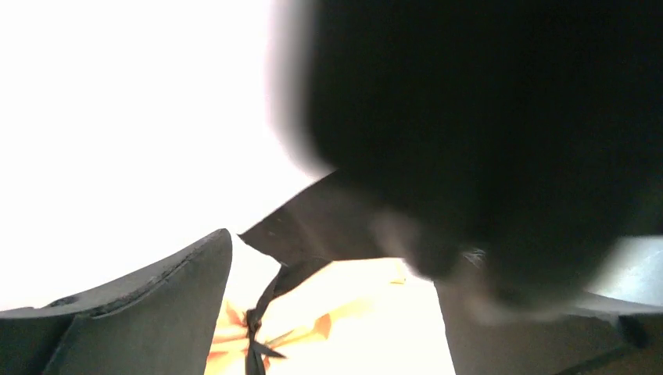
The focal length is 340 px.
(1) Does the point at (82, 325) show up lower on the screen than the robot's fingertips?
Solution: yes
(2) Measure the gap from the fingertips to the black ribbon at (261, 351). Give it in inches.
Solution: 8.4 in
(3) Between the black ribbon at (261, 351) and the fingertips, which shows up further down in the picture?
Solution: the black ribbon at (261, 351)
